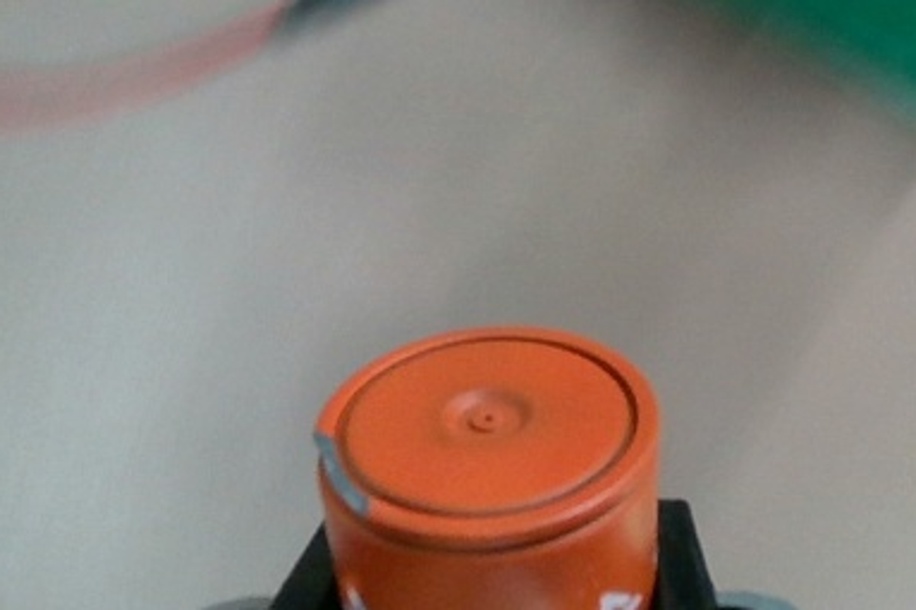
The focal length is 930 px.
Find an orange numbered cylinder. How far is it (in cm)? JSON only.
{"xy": [484, 453], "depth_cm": 11.3}
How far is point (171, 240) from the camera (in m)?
0.275
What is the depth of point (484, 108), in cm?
26.9
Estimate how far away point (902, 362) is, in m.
0.309
